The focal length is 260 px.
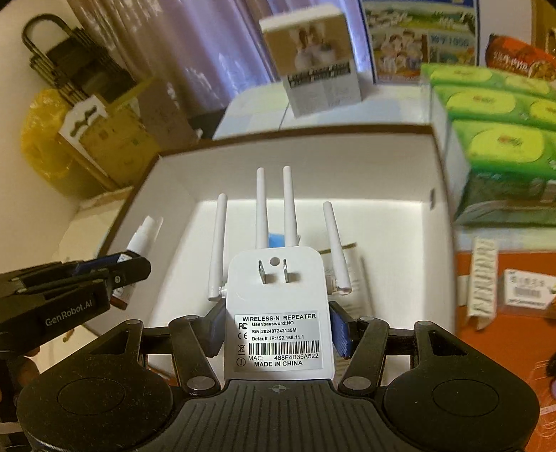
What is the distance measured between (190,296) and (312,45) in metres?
0.419

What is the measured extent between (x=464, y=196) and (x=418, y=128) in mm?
84

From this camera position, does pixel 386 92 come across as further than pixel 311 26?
Yes

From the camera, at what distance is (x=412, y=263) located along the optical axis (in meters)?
0.260

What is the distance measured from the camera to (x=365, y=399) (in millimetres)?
49

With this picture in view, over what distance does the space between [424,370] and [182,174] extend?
37.6 cm

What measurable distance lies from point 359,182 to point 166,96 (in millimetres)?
1081

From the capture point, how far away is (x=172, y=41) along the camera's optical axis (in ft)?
3.914

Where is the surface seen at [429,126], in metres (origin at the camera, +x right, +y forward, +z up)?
(0.141, 0.208, 0.095)

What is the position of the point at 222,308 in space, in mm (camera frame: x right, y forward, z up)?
(-27, 124, -40)

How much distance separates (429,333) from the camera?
0.245 feet

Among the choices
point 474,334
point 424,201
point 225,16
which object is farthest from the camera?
point 225,16

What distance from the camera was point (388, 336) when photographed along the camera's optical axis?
0.082m

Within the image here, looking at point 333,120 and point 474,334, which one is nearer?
point 474,334

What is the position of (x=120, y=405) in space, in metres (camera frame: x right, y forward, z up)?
(-0.035, 0.041, -0.038)

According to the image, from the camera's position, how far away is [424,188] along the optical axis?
271 mm

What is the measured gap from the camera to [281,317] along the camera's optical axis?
11.9cm

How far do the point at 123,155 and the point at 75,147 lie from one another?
288mm

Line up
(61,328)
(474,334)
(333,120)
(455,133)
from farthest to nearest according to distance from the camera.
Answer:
(333,120), (455,133), (474,334), (61,328)

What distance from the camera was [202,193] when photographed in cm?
39.7

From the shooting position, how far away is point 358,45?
43.1 cm

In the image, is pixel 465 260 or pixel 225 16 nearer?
pixel 465 260

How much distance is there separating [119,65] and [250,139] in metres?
1.784
